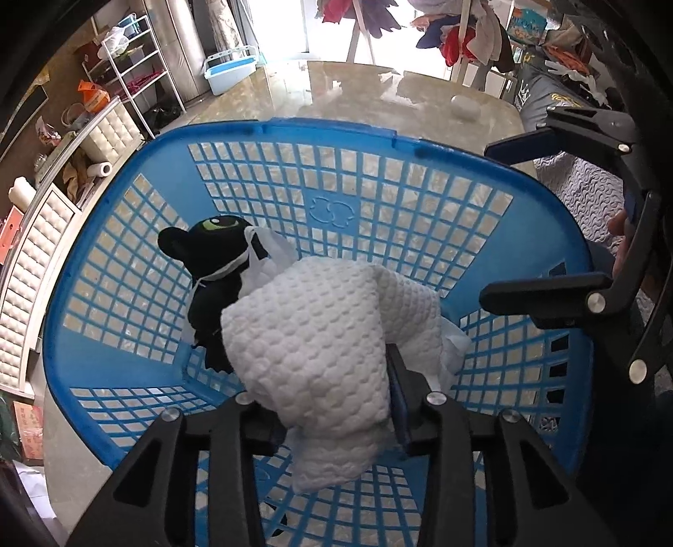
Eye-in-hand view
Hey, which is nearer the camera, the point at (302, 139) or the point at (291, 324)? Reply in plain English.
When the point at (302, 139) and the point at (291, 324) are compared by distance to the camera, the closer is the point at (291, 324).
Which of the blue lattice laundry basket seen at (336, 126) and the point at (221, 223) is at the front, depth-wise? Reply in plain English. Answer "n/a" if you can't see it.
Of the point at (221, 223) and the blue lattice laundry basket seen at (336, 126), the one nearer the lens is the blue lattice laundry basket seen at (336, 126).
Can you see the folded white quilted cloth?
yes
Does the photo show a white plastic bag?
yes
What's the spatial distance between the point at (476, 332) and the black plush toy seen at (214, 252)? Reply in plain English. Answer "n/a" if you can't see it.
The point at (476, 332) and the black plush toy seen at (214, 252) sit about 0.184 m from each other.
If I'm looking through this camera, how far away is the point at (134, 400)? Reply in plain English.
The point at (134, 400) sits 0.113 m from the camera.
